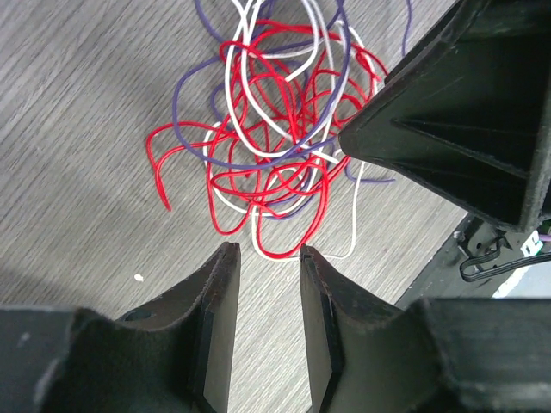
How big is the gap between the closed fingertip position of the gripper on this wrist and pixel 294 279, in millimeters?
95

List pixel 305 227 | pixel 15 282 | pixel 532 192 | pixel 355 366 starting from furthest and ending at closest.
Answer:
pixel 305 227, pixel 15 282, pixel 532 192, pixel 355 366

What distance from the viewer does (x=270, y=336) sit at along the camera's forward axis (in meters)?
0.244

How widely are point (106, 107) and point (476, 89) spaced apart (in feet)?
0.507

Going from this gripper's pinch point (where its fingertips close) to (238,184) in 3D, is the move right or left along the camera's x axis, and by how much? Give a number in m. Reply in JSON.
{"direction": "left", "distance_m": 0.019}

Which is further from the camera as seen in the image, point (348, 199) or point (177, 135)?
point (348, 199)

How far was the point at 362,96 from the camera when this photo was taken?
0.214m

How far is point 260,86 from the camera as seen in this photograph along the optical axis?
0.187m

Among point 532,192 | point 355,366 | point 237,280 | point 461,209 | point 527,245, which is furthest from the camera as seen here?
point 527,245

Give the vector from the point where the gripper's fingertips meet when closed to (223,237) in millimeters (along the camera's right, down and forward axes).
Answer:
(-29, 0, 57)

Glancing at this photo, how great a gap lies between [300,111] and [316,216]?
0.221 feet

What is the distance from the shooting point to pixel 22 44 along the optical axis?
143 millimetres

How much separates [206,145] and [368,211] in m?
0.127

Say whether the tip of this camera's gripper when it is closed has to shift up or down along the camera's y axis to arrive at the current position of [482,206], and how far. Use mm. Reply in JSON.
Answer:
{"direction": "up", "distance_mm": 19}

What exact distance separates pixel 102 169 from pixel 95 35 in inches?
2.41

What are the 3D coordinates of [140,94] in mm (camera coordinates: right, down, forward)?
(-67, -56, 166)

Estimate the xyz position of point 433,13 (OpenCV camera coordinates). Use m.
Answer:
(0.102, -0.127, 0.218)

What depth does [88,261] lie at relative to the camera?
179 millimetres

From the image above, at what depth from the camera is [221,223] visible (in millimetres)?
203

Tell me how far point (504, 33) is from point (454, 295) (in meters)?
0.296

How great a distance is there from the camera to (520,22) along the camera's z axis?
0.227 ft

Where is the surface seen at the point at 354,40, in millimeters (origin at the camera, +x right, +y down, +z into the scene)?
(47, -100, 201)

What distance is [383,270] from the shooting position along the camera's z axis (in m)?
0.270

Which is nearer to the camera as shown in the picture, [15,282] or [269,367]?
[15,282]

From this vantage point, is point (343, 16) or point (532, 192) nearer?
point (532, 192)

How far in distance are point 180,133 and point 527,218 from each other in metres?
0.148

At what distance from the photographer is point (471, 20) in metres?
0.072
